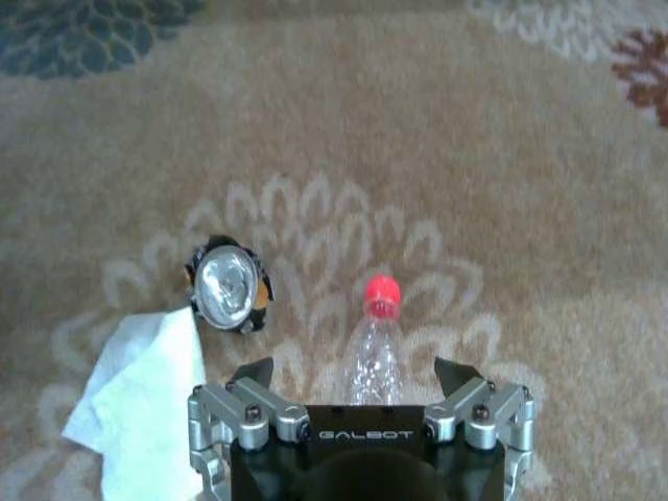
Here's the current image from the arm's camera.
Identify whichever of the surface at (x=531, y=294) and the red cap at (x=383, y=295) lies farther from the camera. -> the surface at (x=531, y=294)
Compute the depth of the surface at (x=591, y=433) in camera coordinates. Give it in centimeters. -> 28.9 centimeters
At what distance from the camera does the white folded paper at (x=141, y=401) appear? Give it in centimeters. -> 26.2 centimeters
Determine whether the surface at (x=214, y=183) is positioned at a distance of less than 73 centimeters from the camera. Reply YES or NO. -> YES
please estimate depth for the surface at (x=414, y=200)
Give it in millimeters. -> 384 millimeters
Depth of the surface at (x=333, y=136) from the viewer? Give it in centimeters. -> 42.0 centimeters
